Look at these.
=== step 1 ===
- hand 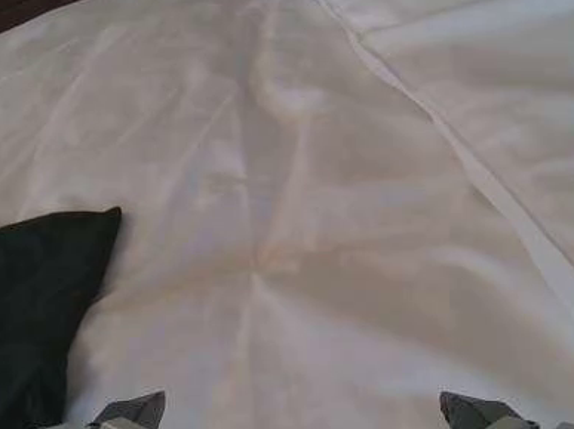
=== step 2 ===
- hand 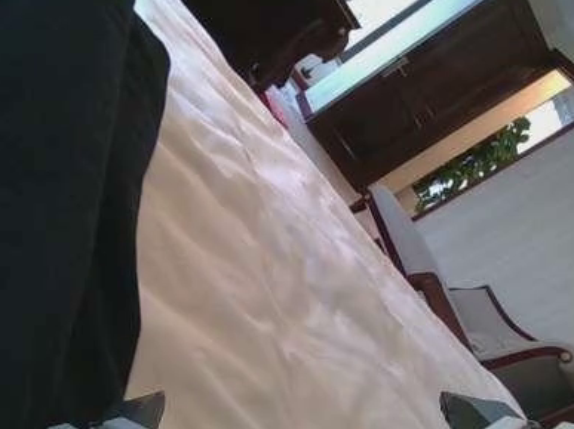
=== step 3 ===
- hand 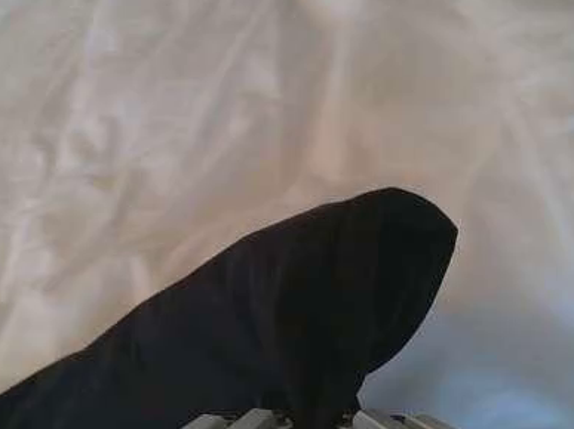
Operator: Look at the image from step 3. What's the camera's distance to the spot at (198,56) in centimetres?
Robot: 59.5 cm
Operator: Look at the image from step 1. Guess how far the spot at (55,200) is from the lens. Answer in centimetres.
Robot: 58.9 cm
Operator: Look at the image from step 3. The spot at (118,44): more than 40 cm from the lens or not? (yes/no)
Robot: yes
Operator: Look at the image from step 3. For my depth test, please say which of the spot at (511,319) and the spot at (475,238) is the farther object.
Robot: the spot at (475,238)
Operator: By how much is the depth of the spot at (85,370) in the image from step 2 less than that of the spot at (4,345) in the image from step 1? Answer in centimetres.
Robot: 18.0 cm
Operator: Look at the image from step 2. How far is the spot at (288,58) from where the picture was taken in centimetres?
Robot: 368.1 cm
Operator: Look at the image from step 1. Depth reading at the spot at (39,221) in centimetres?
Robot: 55.6 cm
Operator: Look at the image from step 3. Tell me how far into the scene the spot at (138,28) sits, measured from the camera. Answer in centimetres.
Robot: 68.6 cm
